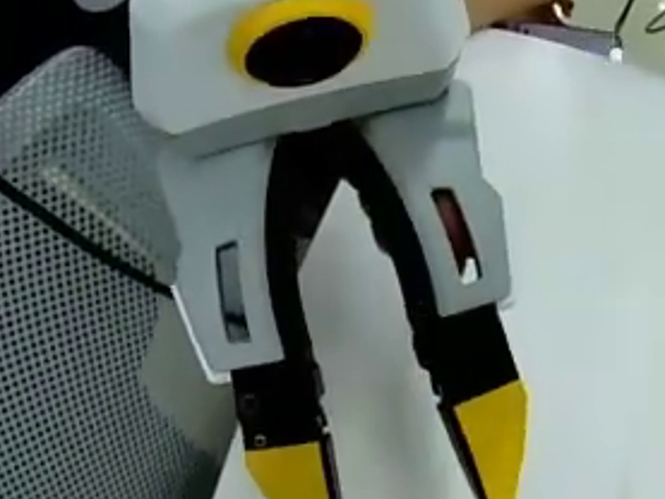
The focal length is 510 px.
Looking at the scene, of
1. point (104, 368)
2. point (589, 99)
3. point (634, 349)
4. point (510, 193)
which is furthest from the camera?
point (589, 99)

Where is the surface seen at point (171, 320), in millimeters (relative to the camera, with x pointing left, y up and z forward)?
(78, -32, 235)

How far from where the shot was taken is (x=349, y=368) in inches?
10.03

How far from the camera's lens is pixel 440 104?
0.423 feet

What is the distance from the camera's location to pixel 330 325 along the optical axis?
0.270m

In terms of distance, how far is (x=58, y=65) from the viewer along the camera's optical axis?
16.1 centimetres

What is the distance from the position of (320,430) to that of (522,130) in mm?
280

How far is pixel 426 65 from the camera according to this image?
0.335ft

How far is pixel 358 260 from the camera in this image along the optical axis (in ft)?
0.951

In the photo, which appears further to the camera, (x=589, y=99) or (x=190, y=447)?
(x=589, y=99)

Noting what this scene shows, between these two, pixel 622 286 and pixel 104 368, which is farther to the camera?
pixel 622 286

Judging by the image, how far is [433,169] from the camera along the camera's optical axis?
130 millimetres

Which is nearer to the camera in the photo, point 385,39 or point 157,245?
point 385,39

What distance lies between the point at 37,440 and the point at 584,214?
32.1 centimetres

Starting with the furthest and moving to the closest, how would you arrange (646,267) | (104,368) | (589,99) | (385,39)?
(589,99) → (646,267) → (104,368) → (385,39)

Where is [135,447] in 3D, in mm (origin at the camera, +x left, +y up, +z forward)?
(98, -90, 218)

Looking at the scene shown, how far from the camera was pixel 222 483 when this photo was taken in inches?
9.02

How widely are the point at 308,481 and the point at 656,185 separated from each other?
30.8 centimetres

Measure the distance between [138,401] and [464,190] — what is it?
178mm

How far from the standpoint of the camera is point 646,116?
33.7 cm

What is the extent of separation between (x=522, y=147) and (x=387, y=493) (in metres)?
0.239

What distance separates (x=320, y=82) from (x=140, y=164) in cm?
12.7

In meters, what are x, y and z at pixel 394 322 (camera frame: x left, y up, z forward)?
(-0.033, -0.039, 0.266)
